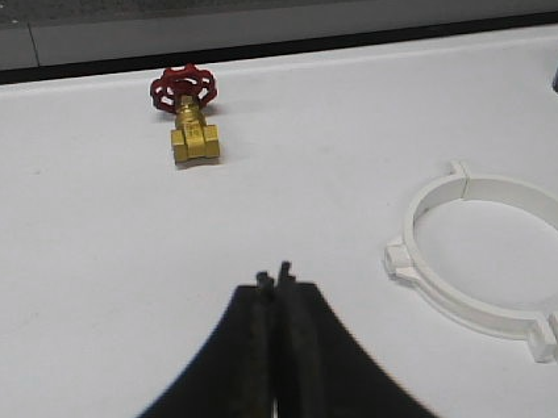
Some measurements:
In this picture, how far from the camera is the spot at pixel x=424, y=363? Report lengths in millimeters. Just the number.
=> 370
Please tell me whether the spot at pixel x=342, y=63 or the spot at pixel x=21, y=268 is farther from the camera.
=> spot at pixel x=342, y=63
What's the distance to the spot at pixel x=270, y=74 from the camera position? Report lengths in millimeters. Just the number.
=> 567
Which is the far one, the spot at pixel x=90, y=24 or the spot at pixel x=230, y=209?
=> spot at pixel x=90, y=24
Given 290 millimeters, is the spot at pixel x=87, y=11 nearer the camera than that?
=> No
